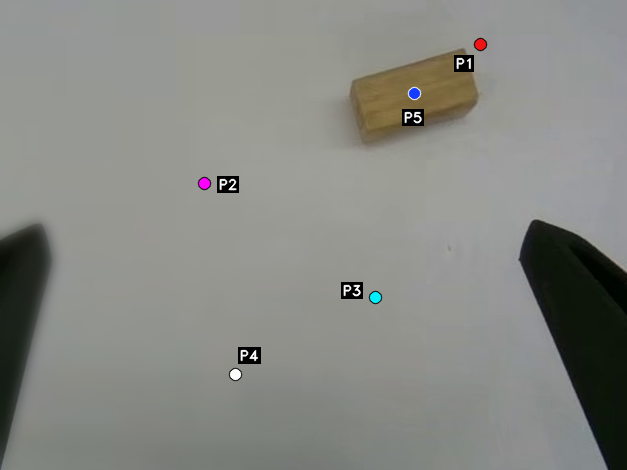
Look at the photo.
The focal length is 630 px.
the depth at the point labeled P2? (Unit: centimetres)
36.6
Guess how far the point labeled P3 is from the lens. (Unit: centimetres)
36.0
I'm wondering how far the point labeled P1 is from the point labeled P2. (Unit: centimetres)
17.5
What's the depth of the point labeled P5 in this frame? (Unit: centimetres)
33.8
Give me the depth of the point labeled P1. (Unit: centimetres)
37.2
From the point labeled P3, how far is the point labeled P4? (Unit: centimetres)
9.1
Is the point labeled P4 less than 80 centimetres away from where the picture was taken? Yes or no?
Yes
